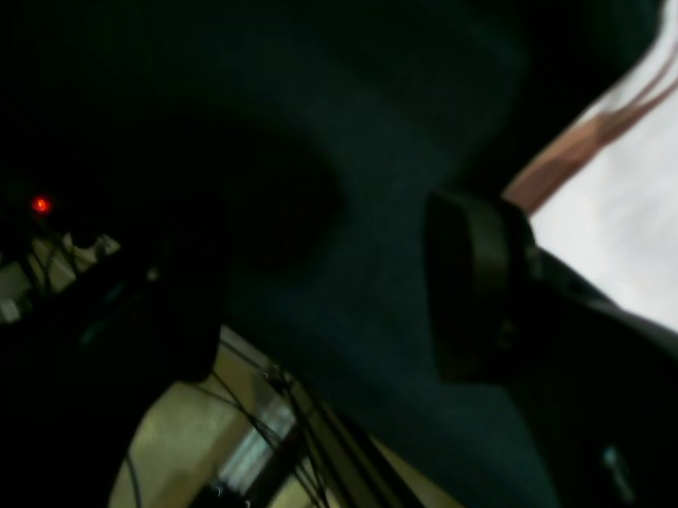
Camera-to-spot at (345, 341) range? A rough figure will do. About 14 cm.
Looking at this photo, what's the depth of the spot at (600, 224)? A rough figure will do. Around 16 cm.
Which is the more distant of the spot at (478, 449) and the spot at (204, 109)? The spot at (478, 449), I'd say.
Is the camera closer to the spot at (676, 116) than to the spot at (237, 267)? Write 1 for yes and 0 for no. 0
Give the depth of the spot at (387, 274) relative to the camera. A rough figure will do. Depth: 14 cm.
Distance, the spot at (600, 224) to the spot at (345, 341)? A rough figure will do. Best guess: 10 cm.
